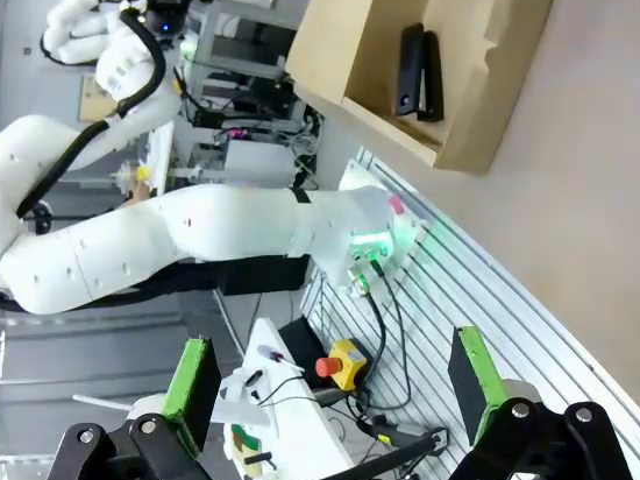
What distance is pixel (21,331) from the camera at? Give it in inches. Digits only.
106

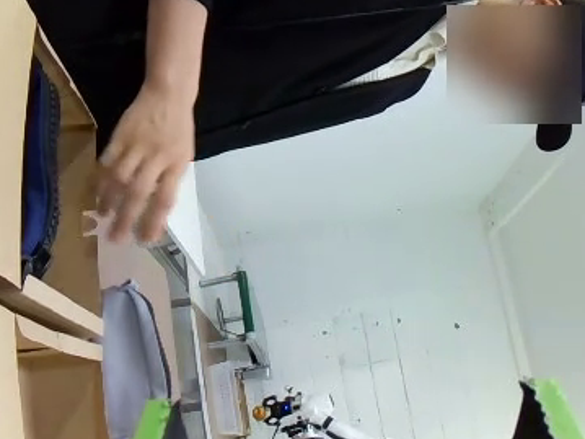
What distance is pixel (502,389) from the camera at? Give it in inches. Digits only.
146

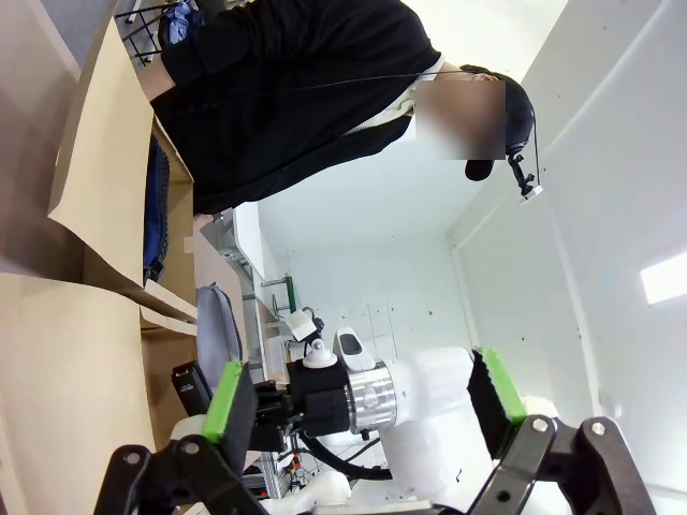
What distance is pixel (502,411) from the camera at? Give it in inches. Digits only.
4

